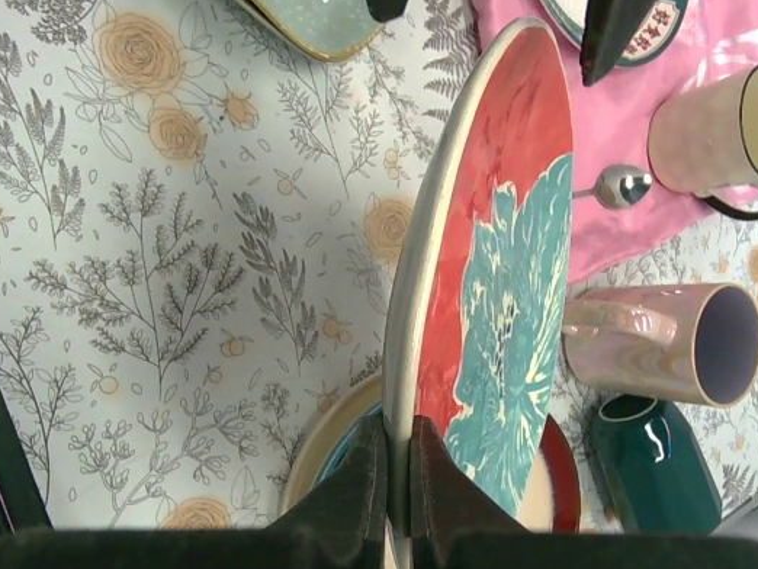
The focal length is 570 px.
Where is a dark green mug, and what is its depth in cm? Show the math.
Position in the image: (658, 479)
Edges: (608, 486), (701, 449)
Size in pixels = sqrt((701 - 608)^2 + (486 - 449)^2) = 100 px
Physical size: about 7.7 cm
Distance from the camera = focal length * physical size / size in pixels = 570 * 7.7 / 100 = 43.9 cm
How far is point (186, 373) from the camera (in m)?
0.316
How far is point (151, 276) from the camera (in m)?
0.304
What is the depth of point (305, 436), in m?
0.355
